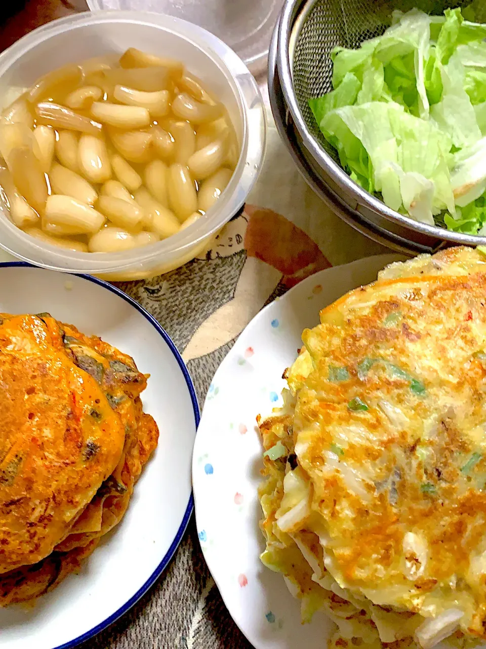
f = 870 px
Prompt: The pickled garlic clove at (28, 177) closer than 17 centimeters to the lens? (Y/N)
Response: N

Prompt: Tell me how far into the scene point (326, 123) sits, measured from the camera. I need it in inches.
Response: About 15.0 inches.

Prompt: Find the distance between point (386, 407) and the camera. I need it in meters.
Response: It's about 0.300 meters away.

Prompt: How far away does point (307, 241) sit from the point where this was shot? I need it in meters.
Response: Point (307, 241) sits about 0.417 meters away.

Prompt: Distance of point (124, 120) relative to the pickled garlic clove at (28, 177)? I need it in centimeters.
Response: Straight line: 5.0 centimeters.

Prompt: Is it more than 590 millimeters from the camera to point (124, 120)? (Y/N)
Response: N

